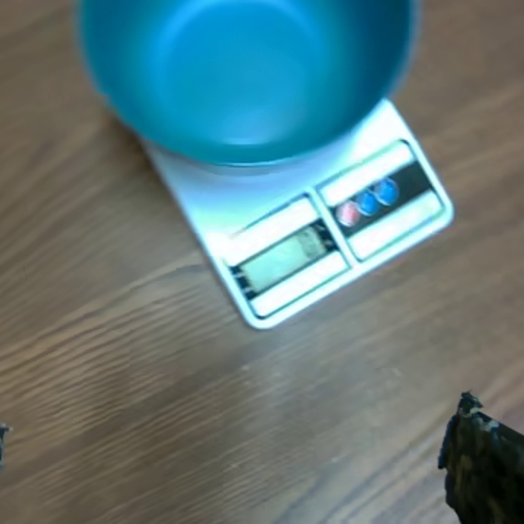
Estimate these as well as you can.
fingertip centering move for the round deep-blue bowl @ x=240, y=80 (centimetres; count right and down as positive) = (1.0, -4.5)
required lateral move for the white scale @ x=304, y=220 = right
forward gap from fingertips along the gripper's axis to the round deep-blue bowl (centimetres) = 24.3
gripper advance needed to reach the white scale (centimetres) = 20.9
